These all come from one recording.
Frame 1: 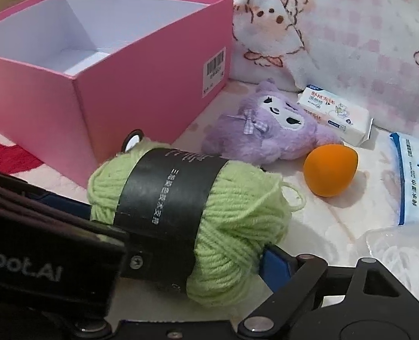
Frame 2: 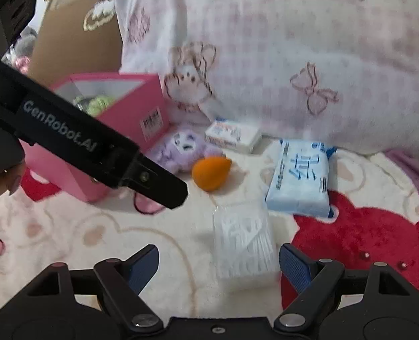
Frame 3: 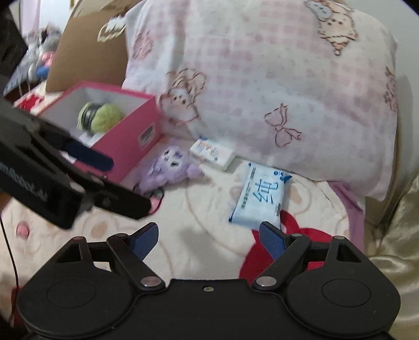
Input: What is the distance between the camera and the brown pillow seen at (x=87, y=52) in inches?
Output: Somewhere near 18.7 inches.
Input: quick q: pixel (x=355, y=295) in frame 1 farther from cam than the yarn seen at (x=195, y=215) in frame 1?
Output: No
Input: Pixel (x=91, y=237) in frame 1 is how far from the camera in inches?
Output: It's 2.3 inches away.
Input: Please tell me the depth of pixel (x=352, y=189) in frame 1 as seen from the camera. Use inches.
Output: It's 8.9 inches away.
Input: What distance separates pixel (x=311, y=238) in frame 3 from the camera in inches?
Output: It's 10.8 inches away.
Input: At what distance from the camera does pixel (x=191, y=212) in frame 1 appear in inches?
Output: 4.8 inches from the camera.
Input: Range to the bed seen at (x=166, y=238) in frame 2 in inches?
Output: Roughly 10.8 inches.
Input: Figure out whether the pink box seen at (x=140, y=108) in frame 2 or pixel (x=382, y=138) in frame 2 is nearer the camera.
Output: Looks like pixel (x=382, y=138) in frame 2.
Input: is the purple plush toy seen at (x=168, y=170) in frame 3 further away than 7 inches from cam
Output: Yes
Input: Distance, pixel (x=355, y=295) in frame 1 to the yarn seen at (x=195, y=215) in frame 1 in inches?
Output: Looks like 2.9 inches.
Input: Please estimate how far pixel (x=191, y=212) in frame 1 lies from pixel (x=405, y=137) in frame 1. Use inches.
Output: Around 10.1 inches.
